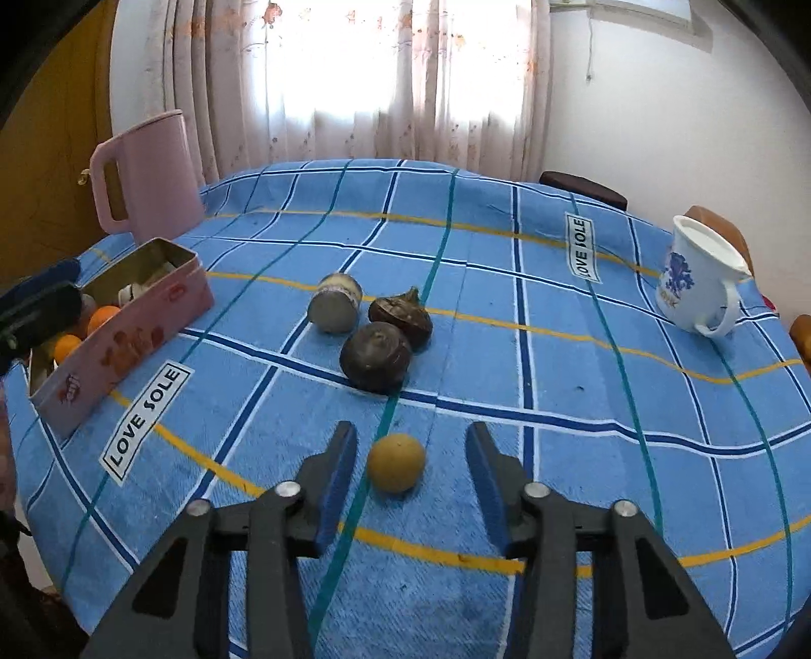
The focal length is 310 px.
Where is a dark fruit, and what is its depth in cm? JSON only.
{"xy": [375, 358], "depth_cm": 16.4}
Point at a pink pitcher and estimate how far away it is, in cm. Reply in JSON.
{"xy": [178, 204], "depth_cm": 35.6}
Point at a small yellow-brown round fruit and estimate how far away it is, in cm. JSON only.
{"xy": [395, 463], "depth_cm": 12.3}
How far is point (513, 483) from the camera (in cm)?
7.8
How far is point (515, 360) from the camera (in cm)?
18.8
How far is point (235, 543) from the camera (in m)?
0.060
